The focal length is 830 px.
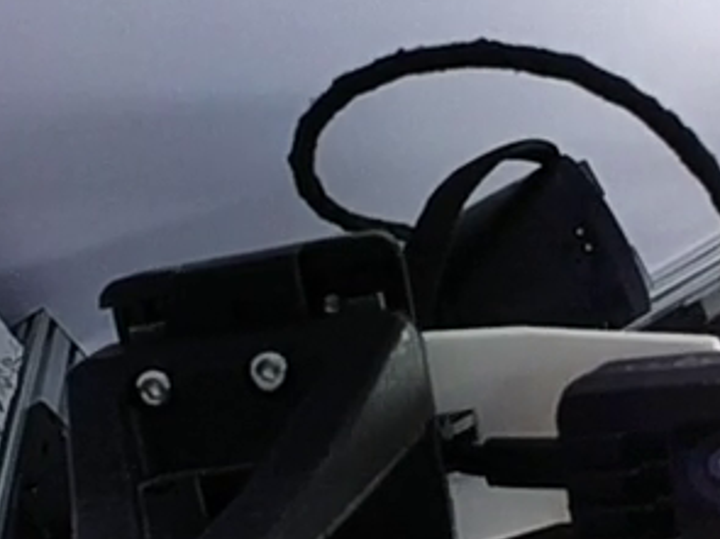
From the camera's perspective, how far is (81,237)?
65.1cm

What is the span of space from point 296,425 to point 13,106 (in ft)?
1.81

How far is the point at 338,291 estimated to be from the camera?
163mm

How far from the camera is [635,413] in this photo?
0.478 ft

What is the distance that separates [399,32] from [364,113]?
0.07m

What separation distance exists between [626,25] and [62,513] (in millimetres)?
566

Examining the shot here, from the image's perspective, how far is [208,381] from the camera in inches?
5.56

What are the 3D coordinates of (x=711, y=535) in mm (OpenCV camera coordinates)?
(66, 51, 143)

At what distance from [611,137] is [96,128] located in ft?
1.41

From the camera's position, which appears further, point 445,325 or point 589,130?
point 589,130

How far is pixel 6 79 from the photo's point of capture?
0.58 metres

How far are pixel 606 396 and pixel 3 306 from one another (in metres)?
0.62

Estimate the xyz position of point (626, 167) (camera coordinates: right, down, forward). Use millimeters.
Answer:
(237, -92, 716)

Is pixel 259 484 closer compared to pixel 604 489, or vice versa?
pixel 259 484

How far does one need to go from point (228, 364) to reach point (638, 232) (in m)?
0.68

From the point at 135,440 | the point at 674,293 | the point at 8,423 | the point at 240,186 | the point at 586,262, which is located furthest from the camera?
the point at 674,293

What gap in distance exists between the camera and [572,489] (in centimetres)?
15.6

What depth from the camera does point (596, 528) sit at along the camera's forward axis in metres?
0.15

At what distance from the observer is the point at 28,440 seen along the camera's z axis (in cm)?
54.2

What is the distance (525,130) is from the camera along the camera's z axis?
683 millimetres

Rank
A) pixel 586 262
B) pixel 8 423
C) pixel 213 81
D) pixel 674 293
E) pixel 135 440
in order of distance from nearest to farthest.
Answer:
pixel 135 440 → pixel 586 262 → pixel 8 423 → pixel 213 81 → pixel 674 293

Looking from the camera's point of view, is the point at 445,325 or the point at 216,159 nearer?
the point at 445,325

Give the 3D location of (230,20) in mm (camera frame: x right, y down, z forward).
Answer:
(-96, -183, 592)
